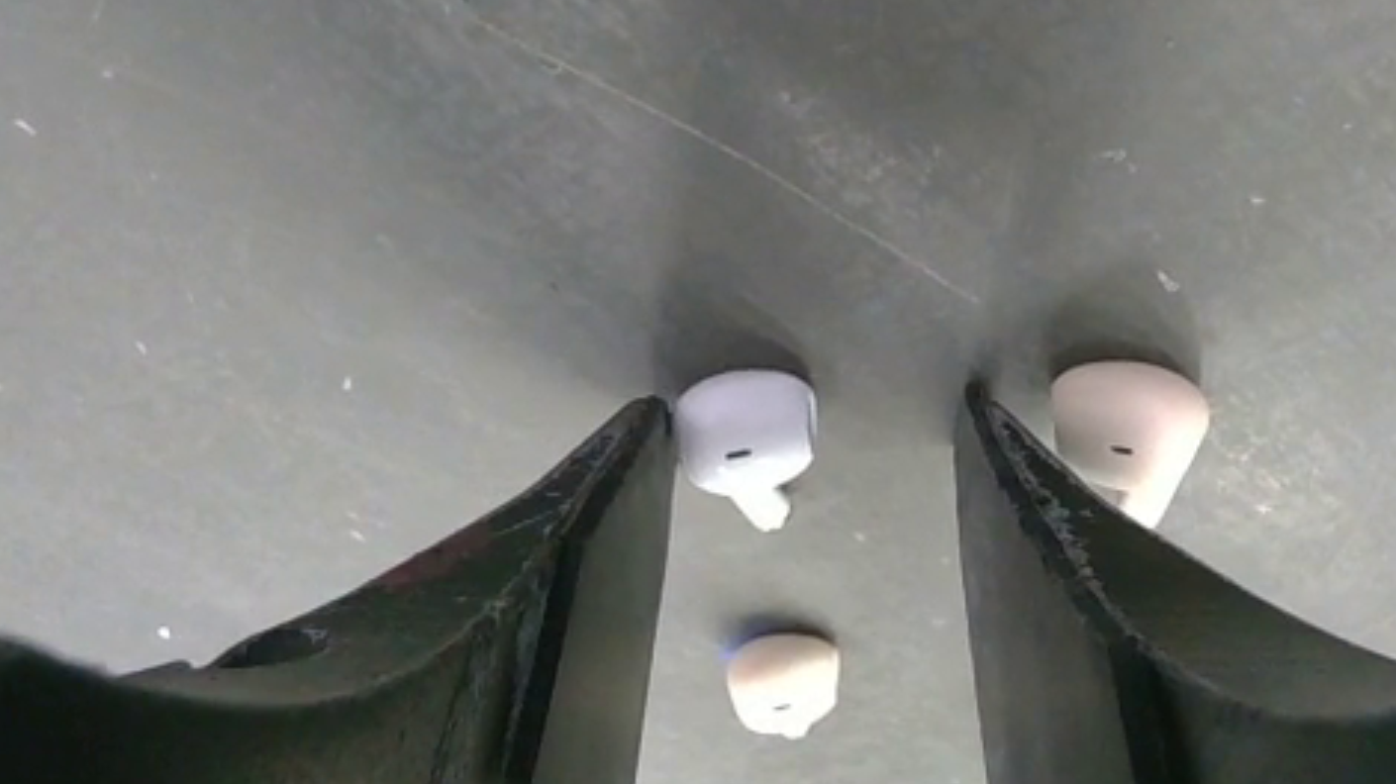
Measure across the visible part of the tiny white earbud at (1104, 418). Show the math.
Real size ~ 1.8 cm
Endpoints: (1053, 391), (1189, 465)
Apparent size = sqrt((1189 - 1053)**2 + (465 - 391)**2) = 155 px
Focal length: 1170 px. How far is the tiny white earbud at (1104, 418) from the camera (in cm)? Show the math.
Distance = focal length * real size / apparent size = 1170 * 1.8 / 155 = 13.6 cm
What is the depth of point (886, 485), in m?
0.161
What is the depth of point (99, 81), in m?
0.127
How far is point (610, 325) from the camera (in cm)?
14.5
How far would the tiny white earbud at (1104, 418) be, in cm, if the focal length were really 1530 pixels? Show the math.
Distance = focal length * real size / apparent size = 1530 * 1.8 / 155 = 17.8 cm
